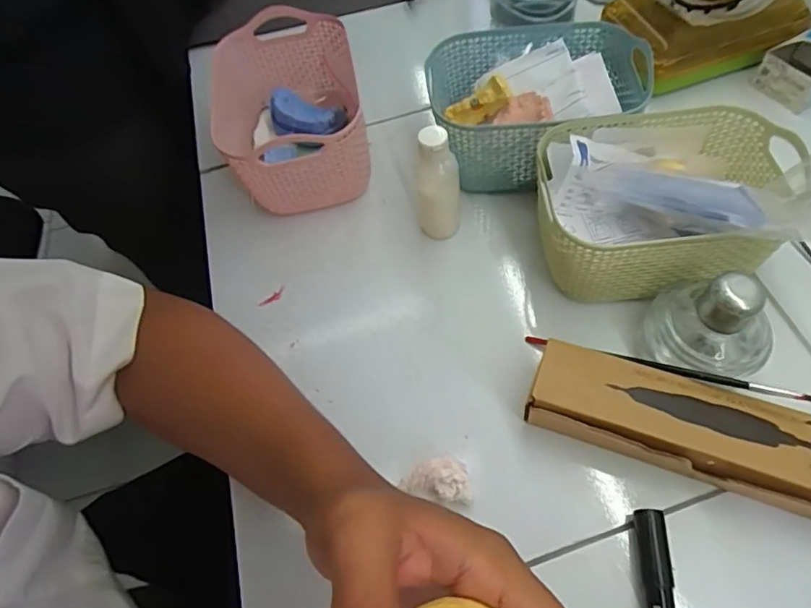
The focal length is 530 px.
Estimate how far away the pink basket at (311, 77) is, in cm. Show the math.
Edges: (289, 6), (289, 214)
True span ≈ 18.7 cm
Span in pixels = 214 - 6 = 208 px
Depth = focal length × true span / span in pixels = 530 × 18.7 / 208 = 47.6 cm
